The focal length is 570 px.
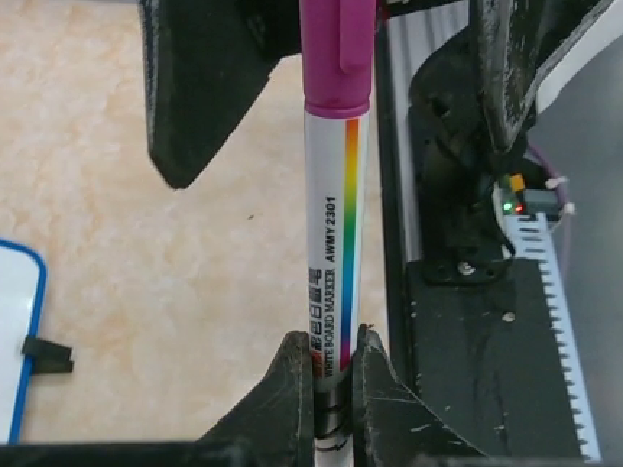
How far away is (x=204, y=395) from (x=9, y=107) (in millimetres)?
343

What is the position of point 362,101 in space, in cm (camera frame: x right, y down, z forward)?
(0.8, -2.1, 9.1)

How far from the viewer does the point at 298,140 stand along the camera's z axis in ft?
1.771

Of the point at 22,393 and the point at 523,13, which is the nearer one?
the point at 523,13

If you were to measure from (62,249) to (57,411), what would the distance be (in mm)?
134

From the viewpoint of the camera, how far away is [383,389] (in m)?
0.100

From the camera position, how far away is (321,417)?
0.427 ft

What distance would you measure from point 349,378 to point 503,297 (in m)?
0.353

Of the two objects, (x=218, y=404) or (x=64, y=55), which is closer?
(x=218, y=404)

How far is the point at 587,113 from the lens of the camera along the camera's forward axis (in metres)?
0.579

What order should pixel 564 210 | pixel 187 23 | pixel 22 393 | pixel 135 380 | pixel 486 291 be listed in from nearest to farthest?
pixel 187 23 < pixel 22 393 < pixel 135 380 < pixel 486 291 < pixel 564 210

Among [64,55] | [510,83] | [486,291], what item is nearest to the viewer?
[510,83]

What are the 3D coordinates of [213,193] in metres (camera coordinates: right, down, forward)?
(-0.085, -0.035, 0.500)

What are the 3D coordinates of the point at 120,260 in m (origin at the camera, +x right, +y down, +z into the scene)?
(-0.152, 0.022, 0.456)

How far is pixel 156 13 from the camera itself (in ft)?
0.494

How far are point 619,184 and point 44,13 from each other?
2.009 ft

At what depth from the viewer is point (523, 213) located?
0.502 meters

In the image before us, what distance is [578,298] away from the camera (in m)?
0.453

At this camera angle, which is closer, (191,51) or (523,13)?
(523,13)

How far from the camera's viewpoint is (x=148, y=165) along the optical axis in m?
0.513

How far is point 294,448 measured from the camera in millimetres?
82

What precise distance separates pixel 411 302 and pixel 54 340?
27.1 centimetres
